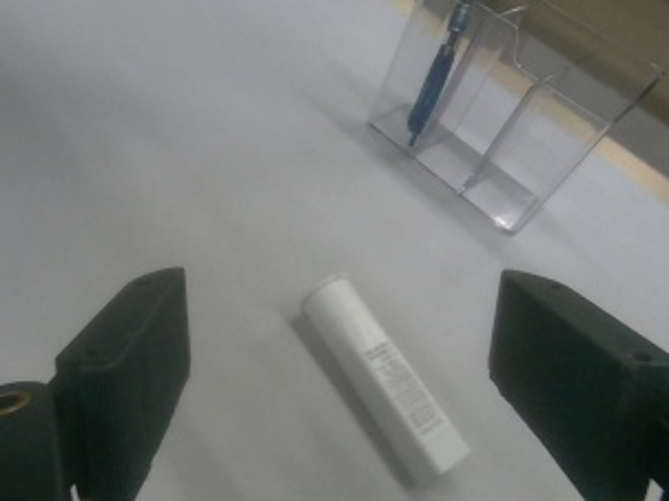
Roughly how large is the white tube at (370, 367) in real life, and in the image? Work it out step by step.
True size ≈ 8.5 cm
Edge pixels: (316, 292), (446, 474)
Size in the image = √((446 - 316)² + (474 - 292)²) = 224 px
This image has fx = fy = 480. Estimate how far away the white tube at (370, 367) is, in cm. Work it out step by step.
Distance from the camera = focal length · true size / size in the image = 480 · 8.5 / 224 = 18.2 cm
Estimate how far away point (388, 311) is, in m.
0.24
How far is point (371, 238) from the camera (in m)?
0.27
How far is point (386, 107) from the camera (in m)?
0.32
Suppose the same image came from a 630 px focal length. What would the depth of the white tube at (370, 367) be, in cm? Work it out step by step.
Distance from the camera = focal length · true size / size in the image = 630 · 8.5 / 224 = 23.9 cm
